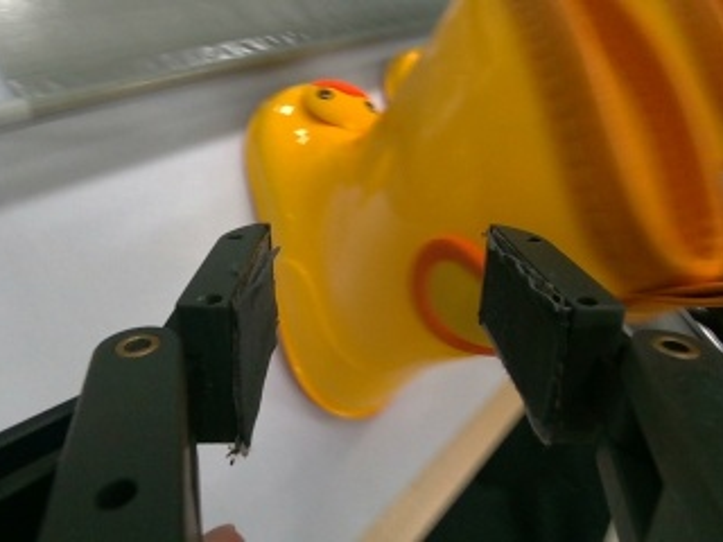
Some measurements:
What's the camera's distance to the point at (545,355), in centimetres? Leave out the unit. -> 8.3
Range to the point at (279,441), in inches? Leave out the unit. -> 9.2
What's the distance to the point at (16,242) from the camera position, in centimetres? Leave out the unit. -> 21.6
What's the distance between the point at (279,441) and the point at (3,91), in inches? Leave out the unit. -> 8.8
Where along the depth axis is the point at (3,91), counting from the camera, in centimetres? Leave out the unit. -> 24.2
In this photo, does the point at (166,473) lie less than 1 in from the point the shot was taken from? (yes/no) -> no
